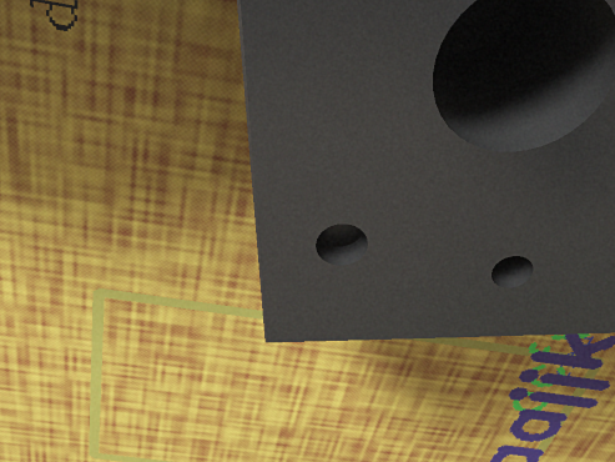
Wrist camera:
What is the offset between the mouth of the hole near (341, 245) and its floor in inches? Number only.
0.2
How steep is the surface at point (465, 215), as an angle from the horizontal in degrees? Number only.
0
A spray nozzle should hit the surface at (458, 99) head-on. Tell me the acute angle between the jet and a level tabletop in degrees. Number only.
0
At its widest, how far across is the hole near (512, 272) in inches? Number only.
0.3
